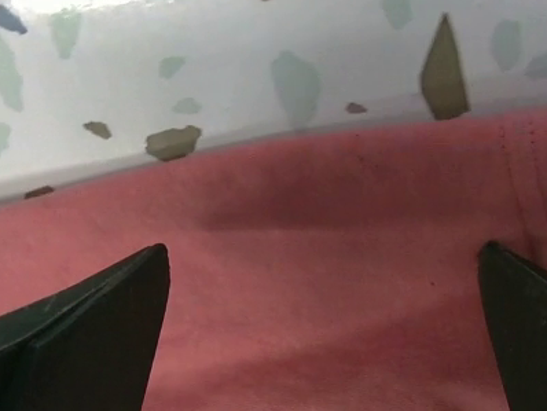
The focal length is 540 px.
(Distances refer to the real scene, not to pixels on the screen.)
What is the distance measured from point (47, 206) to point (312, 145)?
0.092 meters

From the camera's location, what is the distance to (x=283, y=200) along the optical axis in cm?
15.3

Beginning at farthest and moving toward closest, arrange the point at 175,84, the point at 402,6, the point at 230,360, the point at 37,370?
1. the point at 230,360
2. the point at 175,84
3. the point at 402,6
4. the point at 37,370

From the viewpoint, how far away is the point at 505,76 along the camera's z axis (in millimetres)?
124

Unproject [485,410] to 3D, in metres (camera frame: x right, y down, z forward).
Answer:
(0.065, 0.063, 0.160)

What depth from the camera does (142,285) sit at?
0.132m

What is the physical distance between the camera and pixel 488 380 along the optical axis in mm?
156

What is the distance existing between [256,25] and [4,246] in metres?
0.119

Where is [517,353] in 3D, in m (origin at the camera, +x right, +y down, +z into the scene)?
(0.055, 0.033, 0.117)

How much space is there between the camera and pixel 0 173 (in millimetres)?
185

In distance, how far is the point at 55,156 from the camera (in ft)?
0.573

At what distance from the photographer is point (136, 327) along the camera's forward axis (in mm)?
128

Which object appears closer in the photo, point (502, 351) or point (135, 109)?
point (502, 351)

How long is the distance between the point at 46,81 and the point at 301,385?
4.82 inches

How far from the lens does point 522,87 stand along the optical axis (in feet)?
0.408

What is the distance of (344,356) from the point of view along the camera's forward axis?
171 millimetres

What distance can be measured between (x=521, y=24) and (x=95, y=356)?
0.115 m

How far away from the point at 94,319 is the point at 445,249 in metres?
0.090

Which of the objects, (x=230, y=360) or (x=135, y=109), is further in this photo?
(x=230, y=360)

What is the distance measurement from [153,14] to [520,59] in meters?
0.093

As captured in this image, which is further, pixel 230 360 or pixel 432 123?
pixel 230 360

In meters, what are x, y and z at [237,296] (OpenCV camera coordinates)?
(-0.011, 0.028, 0.173)

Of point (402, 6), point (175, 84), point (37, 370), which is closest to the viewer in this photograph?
point (37, 370)
